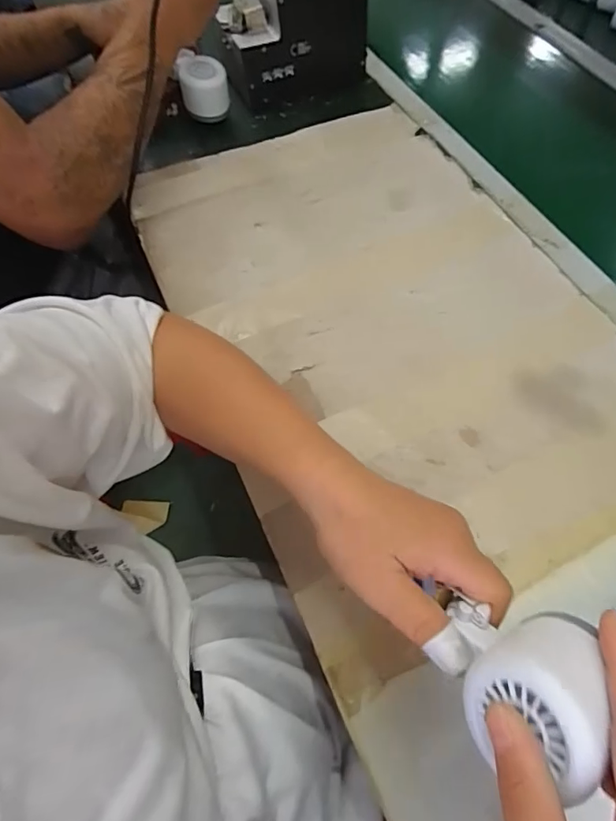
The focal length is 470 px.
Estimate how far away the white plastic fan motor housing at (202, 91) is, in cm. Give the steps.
Edges: (190, 50), (208, 123)
Real size ~ 10.0 cm
Size in the image = sqrt((208 - 190)**2 + (123 - 50)**2) = 75 px
Depth = focal length * real size / size in the image = 470 * 10.0 / 75 = 62.7 cm
